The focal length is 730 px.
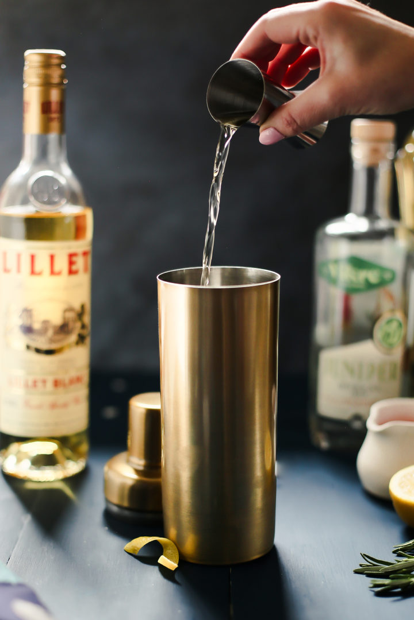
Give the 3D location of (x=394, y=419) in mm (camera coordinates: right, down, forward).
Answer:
(212, 125, 826)

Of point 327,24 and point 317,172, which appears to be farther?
point 317,172

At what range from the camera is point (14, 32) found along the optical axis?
112 centimetres

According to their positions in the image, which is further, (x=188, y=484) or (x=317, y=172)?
(x=317, y=172)

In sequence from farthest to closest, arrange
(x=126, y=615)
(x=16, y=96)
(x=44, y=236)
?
1. (x=16, y=96)
2. (x=44, y=236)
3. (x=126, y=615)

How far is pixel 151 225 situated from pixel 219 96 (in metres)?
0.48

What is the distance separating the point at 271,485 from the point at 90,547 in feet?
0.60

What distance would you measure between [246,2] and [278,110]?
0.51 meters

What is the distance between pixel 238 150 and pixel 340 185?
0.57 ft

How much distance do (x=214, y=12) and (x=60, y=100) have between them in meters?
0.41

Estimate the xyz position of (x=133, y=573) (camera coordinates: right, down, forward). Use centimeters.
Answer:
(-7, 23, 65)

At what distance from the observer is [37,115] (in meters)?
0.81

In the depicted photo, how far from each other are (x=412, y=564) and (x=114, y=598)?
0.85 ft

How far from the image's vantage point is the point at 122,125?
1153mm

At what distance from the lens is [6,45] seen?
1.12m

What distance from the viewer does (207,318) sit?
0.61m

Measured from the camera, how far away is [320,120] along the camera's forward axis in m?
0.68

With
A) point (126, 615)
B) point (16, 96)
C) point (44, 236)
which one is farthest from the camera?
point (16, 96)

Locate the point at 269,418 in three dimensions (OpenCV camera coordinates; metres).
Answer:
(0.06, 0.10, 0.65)

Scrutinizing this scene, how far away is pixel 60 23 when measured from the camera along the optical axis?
112 cm

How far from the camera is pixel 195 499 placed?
25.1 inches

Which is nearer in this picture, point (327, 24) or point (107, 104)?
point (327, 24)

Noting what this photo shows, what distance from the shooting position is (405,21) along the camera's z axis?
1.09m
